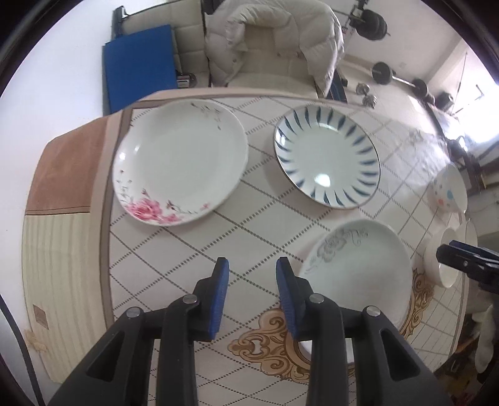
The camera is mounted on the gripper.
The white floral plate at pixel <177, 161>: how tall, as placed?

approx. 1.9 cm

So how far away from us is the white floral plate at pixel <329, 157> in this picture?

approx. 29.9 cm

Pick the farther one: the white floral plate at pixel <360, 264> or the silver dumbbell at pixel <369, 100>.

the silver dumbbell

